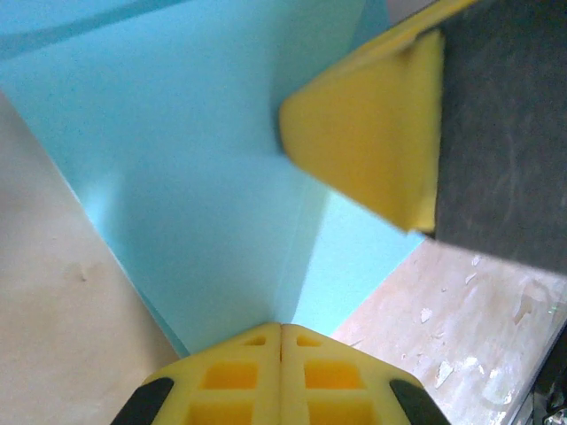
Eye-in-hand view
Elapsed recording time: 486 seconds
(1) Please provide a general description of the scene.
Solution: A light blue, flat-sided object rests on a pale, worn surface, viewed from close above. A yellow and dark grey object extends in from the upper right, and part of a yellow gripper appears at the bottom edge.
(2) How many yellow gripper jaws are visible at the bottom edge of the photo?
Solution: Two jaws
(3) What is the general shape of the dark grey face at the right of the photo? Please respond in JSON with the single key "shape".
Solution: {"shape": "rectangular"}
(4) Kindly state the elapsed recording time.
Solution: 486 seconds
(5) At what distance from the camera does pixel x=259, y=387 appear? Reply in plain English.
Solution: Its depth is about 6.2 cm.
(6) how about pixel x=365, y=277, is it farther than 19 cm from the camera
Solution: No.
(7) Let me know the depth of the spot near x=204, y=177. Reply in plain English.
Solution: It's roughly 7.5 cm from the lens.
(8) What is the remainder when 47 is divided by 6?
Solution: The remainder is 5.
